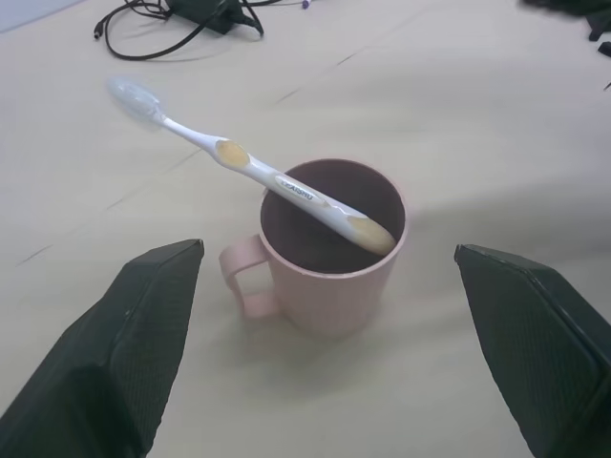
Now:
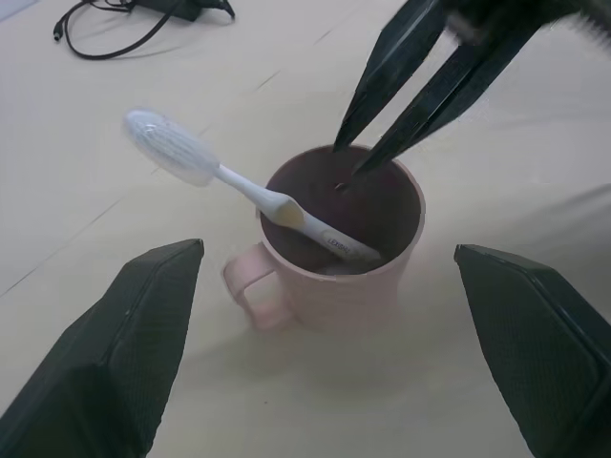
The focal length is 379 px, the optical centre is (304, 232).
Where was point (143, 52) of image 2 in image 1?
[175, 58]
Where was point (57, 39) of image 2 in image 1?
[97, 37]
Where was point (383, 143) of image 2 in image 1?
moved
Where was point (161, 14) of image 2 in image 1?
[196, 25]
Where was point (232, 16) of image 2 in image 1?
[261, 34]
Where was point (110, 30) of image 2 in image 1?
[146, 34]
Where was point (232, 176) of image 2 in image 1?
moved
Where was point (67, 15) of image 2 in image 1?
[108, 16]
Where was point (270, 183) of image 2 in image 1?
moved
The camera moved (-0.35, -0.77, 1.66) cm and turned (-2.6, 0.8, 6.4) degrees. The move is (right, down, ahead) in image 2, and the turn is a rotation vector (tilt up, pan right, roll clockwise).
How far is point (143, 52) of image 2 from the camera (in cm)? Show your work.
Match in image 1: (175, 58)
Lens distortion: small
Corrected for the turn = (175, 58) rotated by (2.6, -0.8, -6.4) degrees = (146, 52)
Shift in x = 146 - 143 = 3 px, too small to triangulate
Depth ~ 44.4 cm
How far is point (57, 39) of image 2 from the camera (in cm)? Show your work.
Match in image 1: (97, 37)
Lens distortion: small
Corrected for the turn = (97, 37) rotated by (2.6, -0.8, -6.4) degrees = (63, 39)
Shift in x = 63 - 57 = 6 px, too small to triangulate
Depth ~ 47.2 cm
